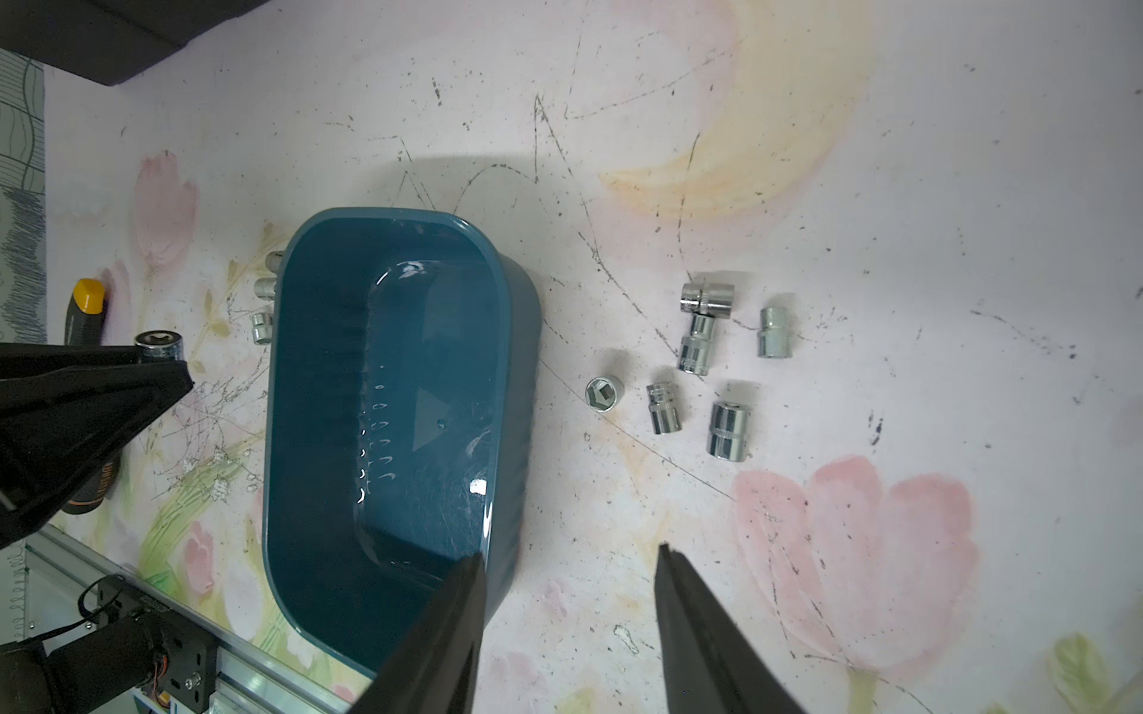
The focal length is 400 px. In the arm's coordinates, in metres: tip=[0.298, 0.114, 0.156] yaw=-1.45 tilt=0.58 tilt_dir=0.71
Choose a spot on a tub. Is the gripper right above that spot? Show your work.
Tub: pixel (435, 417)
Where the gripper would land: (654, 446)
Gap right in the picture ≈ -0.153 m
Gap up in the picture ≈ 0.007 m
Picture right, in the arm's axes = (cos(yaw), sin(yaw)) = (cos(-1.45), sin(-1.45)) = (0.121, -0.993)
Picture up, in the arm's axes = (-sin(yaw), cos(yaw)) = (0.993, 0.121)
Move = gap right · picture right + gap up · picture up = -0.153 · (0.121, -0.993) + 0.007 · (0.993, 0.121) = (-0.012, 0.153) m
New position = tip + move = (0.298, 0.114) + (-0.012, 0.153) = (0.286, 0.267) m
Length of the move = √((-0.012)² + 0.153²) = 0.153 m
Lined up (within 0.02 m)? 0.153 ≥ 0.02, so no
